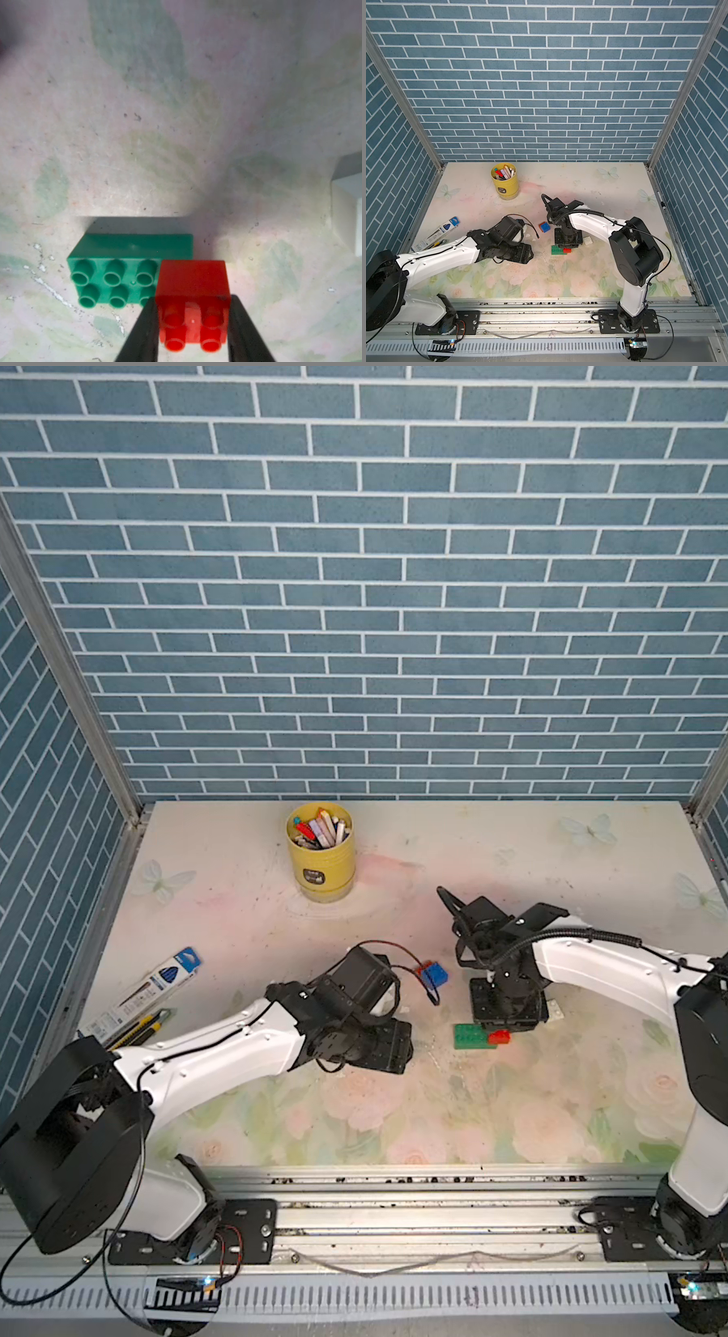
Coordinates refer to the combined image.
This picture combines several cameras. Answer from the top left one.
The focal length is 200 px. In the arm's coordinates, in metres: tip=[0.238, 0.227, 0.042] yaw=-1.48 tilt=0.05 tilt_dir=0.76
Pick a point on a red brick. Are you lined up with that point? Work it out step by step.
Red brick: pixel (193, 278)
Going straight down, the gripper lands at: (189, 302)
Offset right in the image: about 0.002 m
Offset up in the image: about 0.017 m
Image right, in the arm's axes = (cos(yaw), sin(yaw)) = (cos(-1.48), sin(-1.48)) = (0.091, -0.996)
Image up, in the arm's axes = (-sin(yaw), cos(yaw)) = (0.996, 0.091)
Move = offset right * image right + offset up * image up = 0.002 * (0.091, -0.996) + 0.017 * (0.996, 0.091) = (0.017, 0.000) m
New position = tip + move = (0.238, 0.227) + (0.017, 0.000) = (0.255, 0.227) m
Length of the move = sqrt(0.017^2 + 0.000^2) = 0.017 m
Lined up (within 0.02 m)? 0.017 < 0.02, so yes
